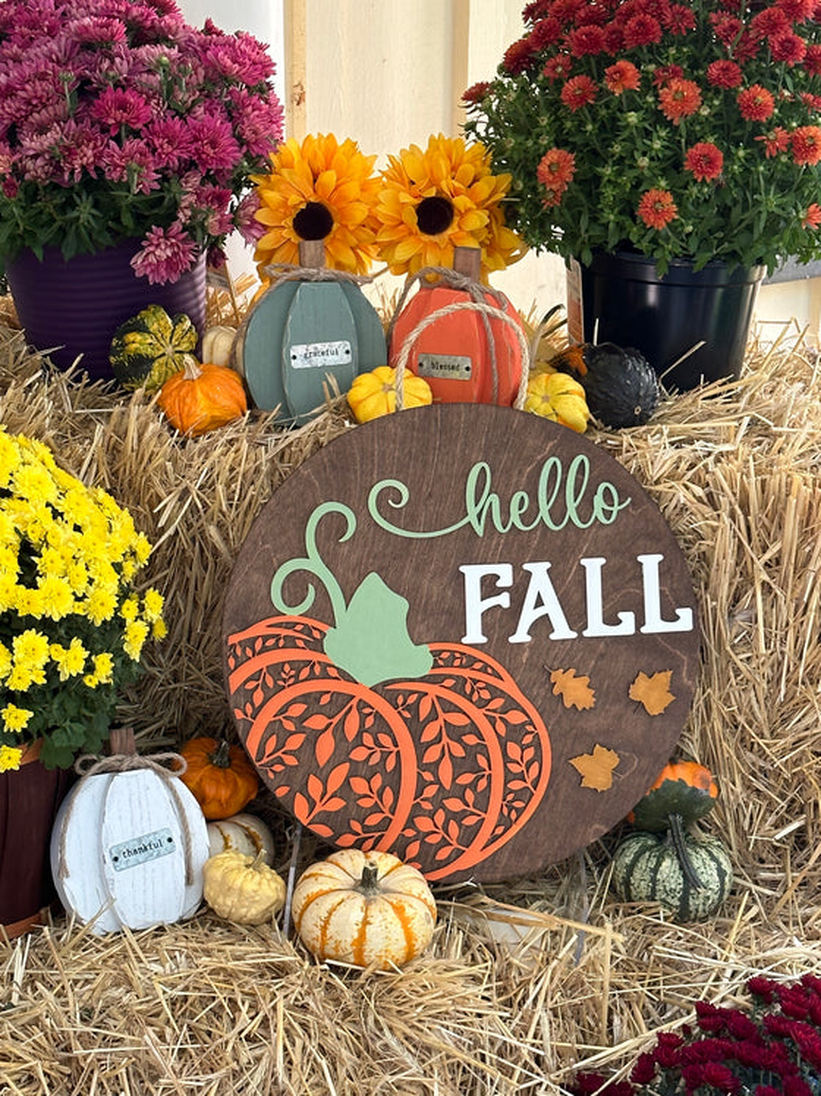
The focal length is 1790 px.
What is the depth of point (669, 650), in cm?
178.3
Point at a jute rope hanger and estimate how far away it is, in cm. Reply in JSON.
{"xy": [474, 304], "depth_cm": 177.1}
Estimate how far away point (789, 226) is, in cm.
180.2
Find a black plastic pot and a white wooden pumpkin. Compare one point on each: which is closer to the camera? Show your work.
Black plastic pot: pixel (672, 314), depth ~ 189.2 cm
White wooden pumpkin: pixel (129, 848), depth ~ 167.5 cm
Compare the depths: 167.5 < 189.2
Closer: white wooden pumpkin
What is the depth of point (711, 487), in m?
1.805
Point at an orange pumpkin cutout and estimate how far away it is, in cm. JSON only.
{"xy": [395, 743], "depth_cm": 176.1}
